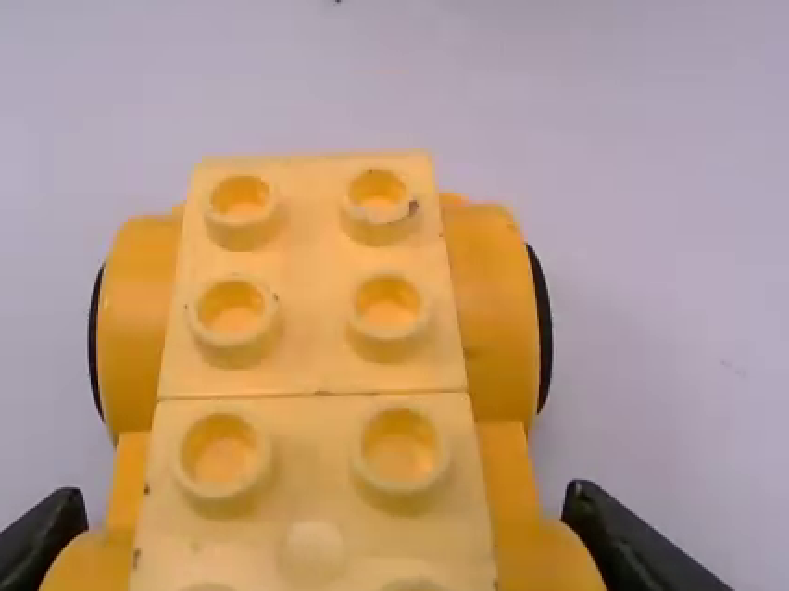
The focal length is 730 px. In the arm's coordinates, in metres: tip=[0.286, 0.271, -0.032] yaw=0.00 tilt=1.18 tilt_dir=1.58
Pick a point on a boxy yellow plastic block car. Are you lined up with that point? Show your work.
Boxy yellow plastic block car: at (313, 447)
Spot straight below the gripper: (328, 526)
Offset right in the image ≈ 0.000 m
Offset up in the image ≈ -0.004 m
Image right, in the arm's axes = (cos(yaw), sin(yaw)) = (cos(0.00), sin(0.00)) = (1.000, 0.000)
Image up, in the arm's axes = (-sin(yaw), cos(yaw)) = (0.000, 1.000)
Move = offset right × image right + offset up × image up = 0.000 × (1.000, 0.000) + (-0.004) × (0.000, 1.000) = (0.000, -0.004) m
Target = tip + move = (0.286, 0.271) + (0.000, -0.004) = (0.286, 0.267) m
Length of the move = √(0.000² + (-0.004)²) = 0.004 m
Lined up (within 0.02 m)? 0.004 < 0.02, so yes
